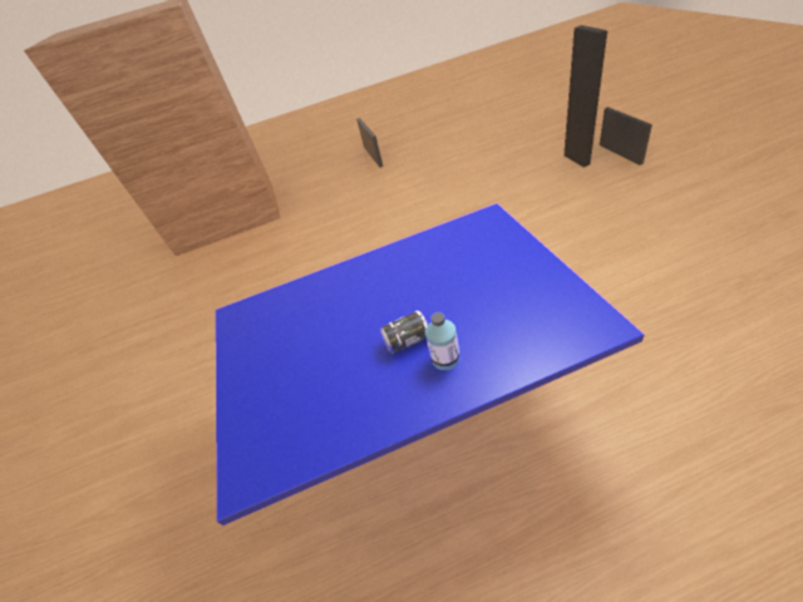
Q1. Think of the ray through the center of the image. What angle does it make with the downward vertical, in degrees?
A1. about 47°

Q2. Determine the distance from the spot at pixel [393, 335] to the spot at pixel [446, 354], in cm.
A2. about 14.2 cm

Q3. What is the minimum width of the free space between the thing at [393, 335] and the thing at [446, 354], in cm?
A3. about 3.0 cm

